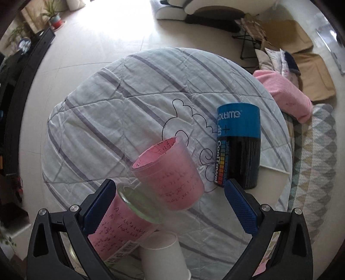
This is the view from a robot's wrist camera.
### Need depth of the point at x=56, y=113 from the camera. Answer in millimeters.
I'd say 150 millimeters.

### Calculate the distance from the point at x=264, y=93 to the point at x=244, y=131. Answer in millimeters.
It comes to 176 millimeters.

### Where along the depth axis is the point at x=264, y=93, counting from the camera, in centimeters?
Estimated at 22.6 centimeters.

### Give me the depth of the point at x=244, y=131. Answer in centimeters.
Depth: 14.0 centimeters.

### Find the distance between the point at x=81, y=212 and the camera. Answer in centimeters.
6.1 centimeters, roughly.

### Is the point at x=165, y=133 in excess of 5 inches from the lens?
yes

